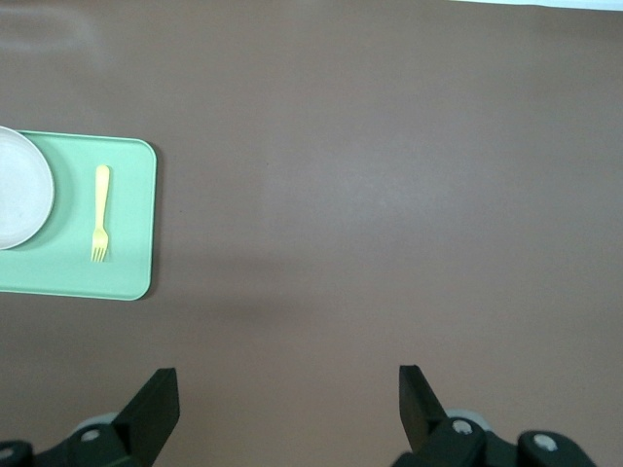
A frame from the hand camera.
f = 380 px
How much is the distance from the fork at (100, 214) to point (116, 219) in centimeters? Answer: 2.7 centimeters
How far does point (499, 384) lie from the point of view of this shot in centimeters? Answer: 64.0 centimeters
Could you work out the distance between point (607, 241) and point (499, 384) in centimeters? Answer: 30.3 centimeters
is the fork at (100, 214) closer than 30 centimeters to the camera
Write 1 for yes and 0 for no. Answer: 0
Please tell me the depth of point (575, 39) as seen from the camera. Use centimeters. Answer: 61.2 centimeters
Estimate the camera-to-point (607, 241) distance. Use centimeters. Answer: 62.9 centimeters
